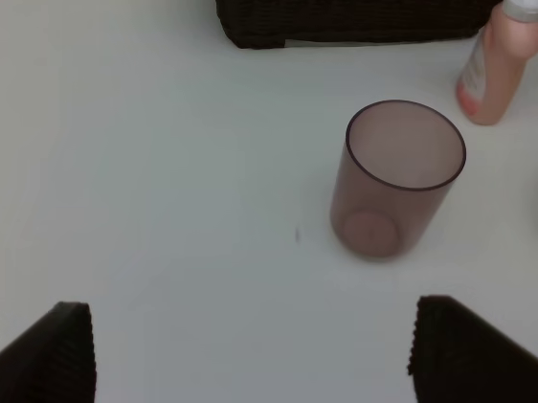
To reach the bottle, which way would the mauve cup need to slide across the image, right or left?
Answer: right
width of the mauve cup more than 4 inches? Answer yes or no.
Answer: No
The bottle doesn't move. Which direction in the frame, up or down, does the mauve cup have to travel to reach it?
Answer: up
